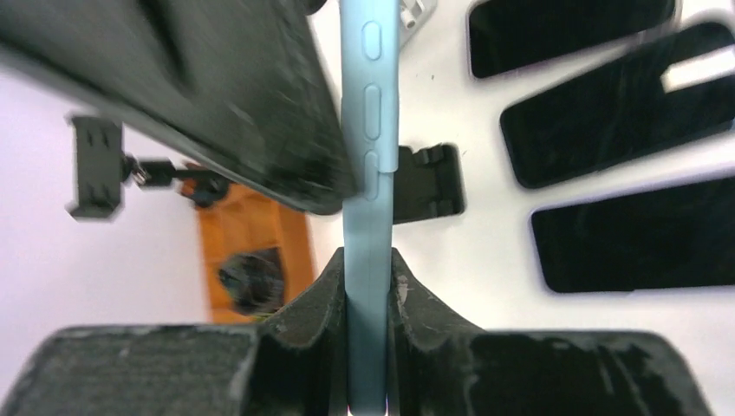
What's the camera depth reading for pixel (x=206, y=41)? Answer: about 2.5 inches
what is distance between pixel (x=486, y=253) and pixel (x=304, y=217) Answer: about 10.6 inches
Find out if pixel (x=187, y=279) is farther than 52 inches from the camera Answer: no
